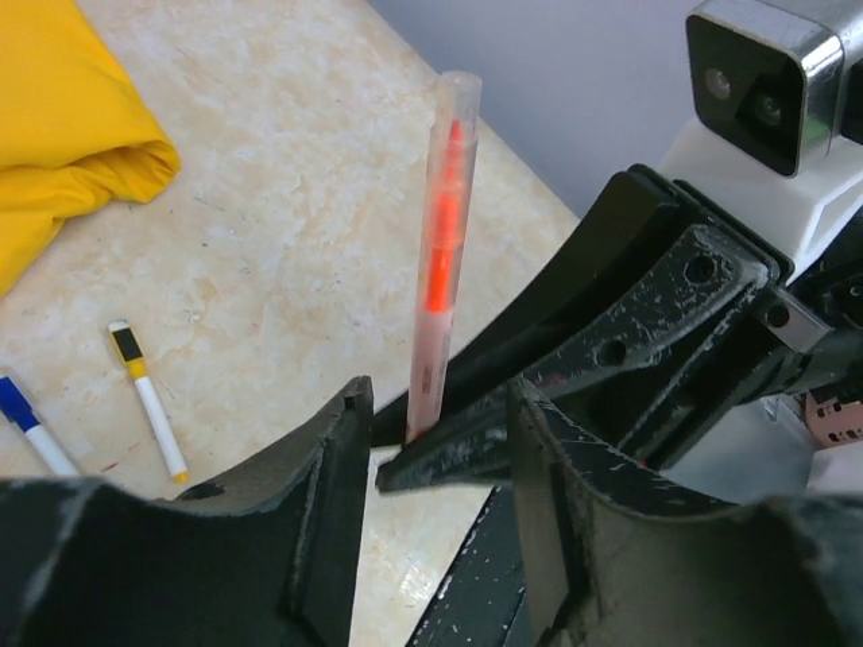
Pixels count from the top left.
Q1. How far laterally do the gripper fingers have to travel to be aligned with the blue pen at (16, 407)? Tell me briefly.
A1. Roughly 23.9 centimeters to the left.

Q2. What's the remaining forward stroke to the blue pen at (16, 407)? Tell me briefly.
A2. Approx. 6.9 centimeters.

Q3. How far does the hand have to reach forward to get level with the translucent pen at (448, 171)? Tell me briefly.
A3. Roughly 1.0 centimeters ahead of the tips.

Q4. How far do the fingertips need to slide left or right to match up with the translucent pen at (448, 171)? Tell me briefly.
A4. It comes to 0.1 centimeters to the right.

